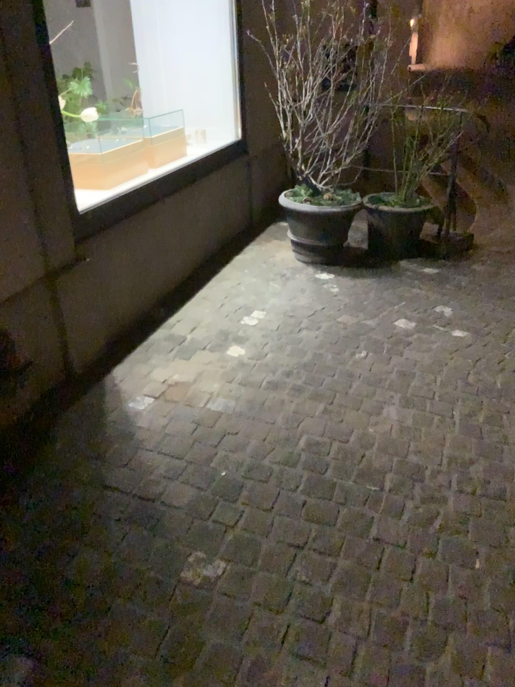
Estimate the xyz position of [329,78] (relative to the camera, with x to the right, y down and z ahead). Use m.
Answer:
(0.43, -1.50, 3.33)

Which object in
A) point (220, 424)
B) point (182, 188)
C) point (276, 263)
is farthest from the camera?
point (276, 263)

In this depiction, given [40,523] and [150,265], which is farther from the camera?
[150,265]

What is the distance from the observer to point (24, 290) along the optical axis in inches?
85.2

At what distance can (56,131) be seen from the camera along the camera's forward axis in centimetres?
224

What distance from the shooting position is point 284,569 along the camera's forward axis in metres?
1.62

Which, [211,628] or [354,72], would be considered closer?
[211,628]

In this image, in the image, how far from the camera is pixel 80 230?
2473 mm

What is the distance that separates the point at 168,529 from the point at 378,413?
101cm

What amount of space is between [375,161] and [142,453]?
116 inches

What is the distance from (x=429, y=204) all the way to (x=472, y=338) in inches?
56.0

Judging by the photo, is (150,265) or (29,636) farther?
(150,265)

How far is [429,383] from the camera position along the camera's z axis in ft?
8.36

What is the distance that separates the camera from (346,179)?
12.9 feet

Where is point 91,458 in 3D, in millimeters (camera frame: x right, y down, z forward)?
(-580, 431, 2008)

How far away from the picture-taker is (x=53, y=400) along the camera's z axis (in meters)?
2.31

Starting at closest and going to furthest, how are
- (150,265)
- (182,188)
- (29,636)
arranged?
(29,636), (150,265), (182,188)

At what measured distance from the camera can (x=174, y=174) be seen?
3.25 meters

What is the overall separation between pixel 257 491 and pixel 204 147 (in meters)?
2.72

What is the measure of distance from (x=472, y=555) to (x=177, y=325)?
5.99 feet

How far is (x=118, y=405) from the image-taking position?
2.31 m

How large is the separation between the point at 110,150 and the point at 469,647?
2772mm

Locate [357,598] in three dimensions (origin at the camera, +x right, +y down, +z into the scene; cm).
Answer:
(27, 71, 155)
